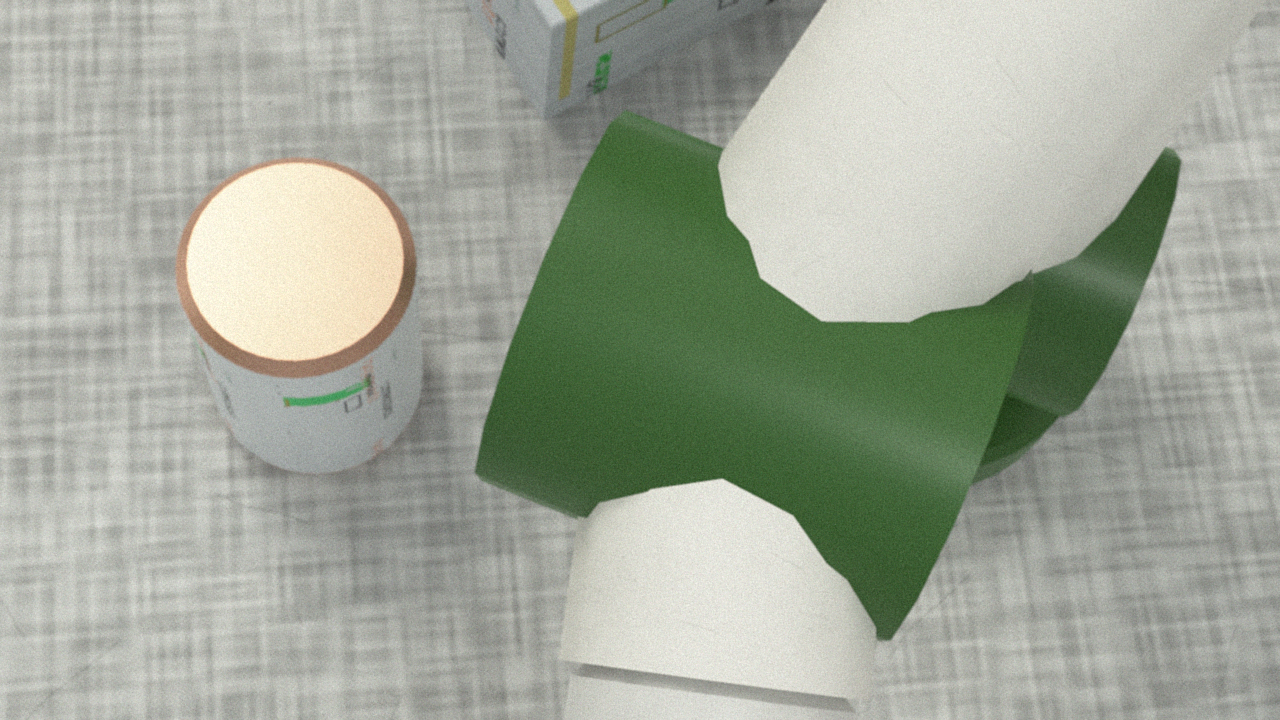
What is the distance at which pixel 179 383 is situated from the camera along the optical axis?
2.317 feet

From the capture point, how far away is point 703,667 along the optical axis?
41.2cm

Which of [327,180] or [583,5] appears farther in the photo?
[583,5]

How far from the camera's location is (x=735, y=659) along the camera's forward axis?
1.353 ft

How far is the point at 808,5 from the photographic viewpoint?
2.565ft

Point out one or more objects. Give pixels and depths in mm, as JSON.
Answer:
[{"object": "can", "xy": [305, 312], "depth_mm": 603}]

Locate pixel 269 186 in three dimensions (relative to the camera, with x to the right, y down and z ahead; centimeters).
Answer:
(-11.6, -5.4, 61.6)

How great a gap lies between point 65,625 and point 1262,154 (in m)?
0.485

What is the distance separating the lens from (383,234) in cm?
61.4

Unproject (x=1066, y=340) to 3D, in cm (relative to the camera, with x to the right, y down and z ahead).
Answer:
(13.0, -0.6, 60.1)

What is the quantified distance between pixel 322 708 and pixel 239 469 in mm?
91

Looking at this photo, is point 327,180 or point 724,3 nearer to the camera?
point 327,180

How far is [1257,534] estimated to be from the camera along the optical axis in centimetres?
72.1

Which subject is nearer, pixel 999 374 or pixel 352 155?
pixel 999 374

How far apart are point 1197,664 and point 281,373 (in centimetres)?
34.1

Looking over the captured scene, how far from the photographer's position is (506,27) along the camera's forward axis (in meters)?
0.736

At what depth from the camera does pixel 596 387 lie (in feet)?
1.360

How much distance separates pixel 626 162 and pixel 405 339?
8.57 inches
